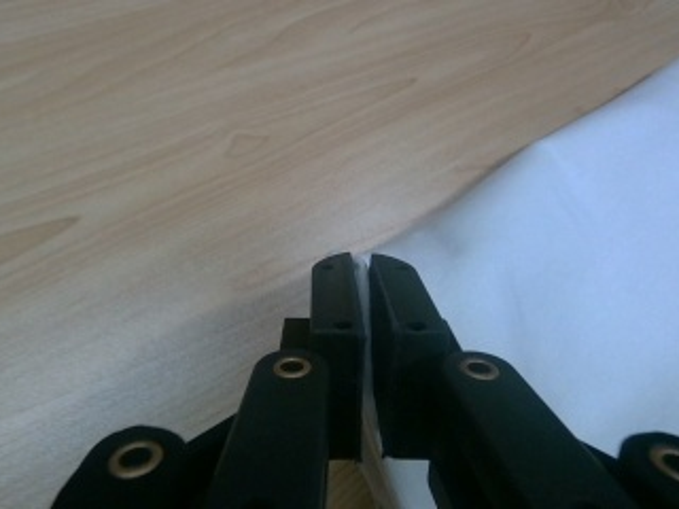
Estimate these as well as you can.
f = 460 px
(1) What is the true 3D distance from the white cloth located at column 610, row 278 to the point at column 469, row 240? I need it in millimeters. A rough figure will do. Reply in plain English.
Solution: I'd say 63 mm.
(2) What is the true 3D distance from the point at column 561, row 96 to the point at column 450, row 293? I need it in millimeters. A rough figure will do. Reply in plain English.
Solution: I'd say 159 mm.
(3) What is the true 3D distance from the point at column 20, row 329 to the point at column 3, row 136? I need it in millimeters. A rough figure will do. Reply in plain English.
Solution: I'd say 86 mm.
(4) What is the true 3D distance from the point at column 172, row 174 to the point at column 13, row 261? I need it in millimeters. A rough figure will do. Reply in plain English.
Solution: I'd say 64 mm.
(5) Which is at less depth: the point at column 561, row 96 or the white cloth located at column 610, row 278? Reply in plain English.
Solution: Pretty sure it's the white cloth located at column 610, row 278.
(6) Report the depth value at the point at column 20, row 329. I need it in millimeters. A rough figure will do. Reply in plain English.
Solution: Around 141 mm.
